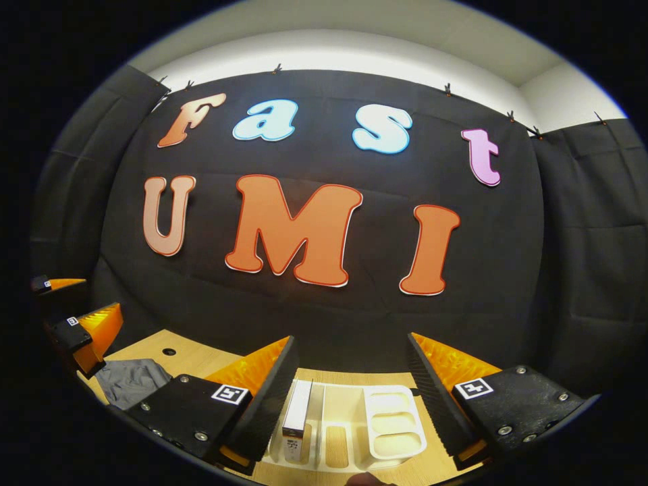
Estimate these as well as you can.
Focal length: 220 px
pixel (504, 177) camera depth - 55 cm
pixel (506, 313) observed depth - 57 cm
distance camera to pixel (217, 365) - 55 cm
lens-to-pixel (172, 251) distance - 60 cm
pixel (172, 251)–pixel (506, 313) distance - 124 cm
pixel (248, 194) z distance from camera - 56 cm
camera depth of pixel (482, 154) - 55 cm
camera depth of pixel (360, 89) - 56 cm
